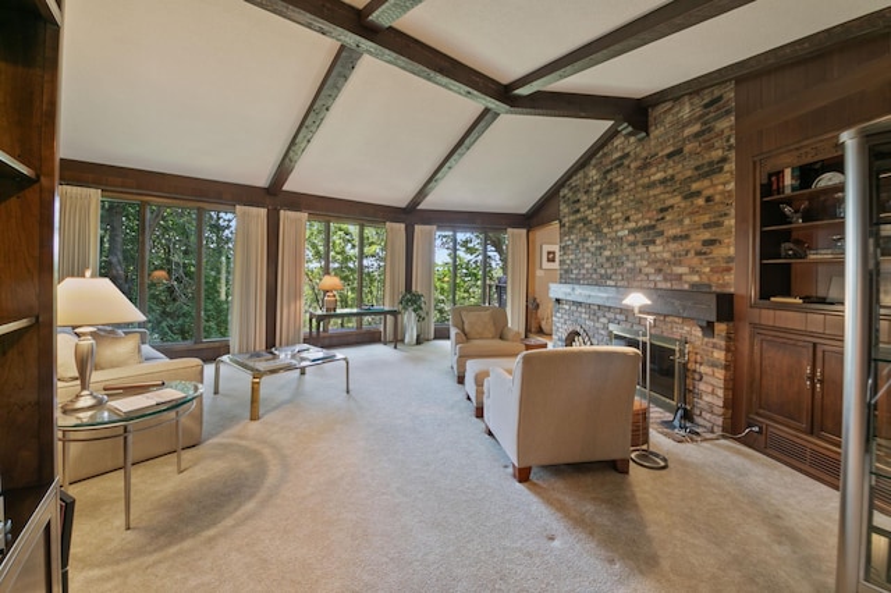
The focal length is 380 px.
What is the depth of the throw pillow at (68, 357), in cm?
228.3
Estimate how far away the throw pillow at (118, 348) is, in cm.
265.6
